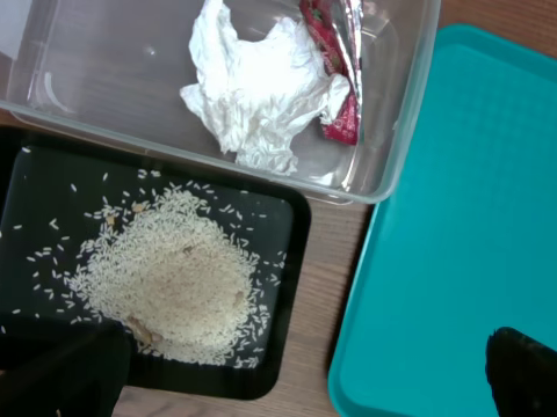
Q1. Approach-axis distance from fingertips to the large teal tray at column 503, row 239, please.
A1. 10.9 in

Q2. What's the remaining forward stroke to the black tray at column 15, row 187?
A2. 8.9 in

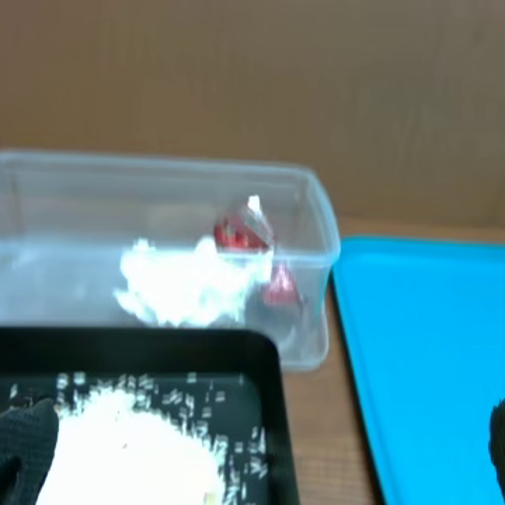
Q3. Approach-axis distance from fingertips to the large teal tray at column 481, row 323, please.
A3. 11.5 in

